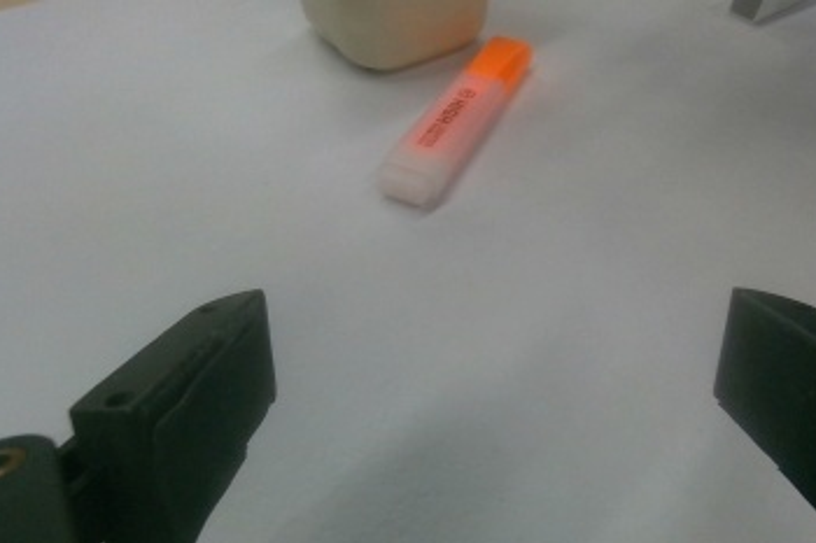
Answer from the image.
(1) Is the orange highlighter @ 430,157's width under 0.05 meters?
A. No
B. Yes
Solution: B
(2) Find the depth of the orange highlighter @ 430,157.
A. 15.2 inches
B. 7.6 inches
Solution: B
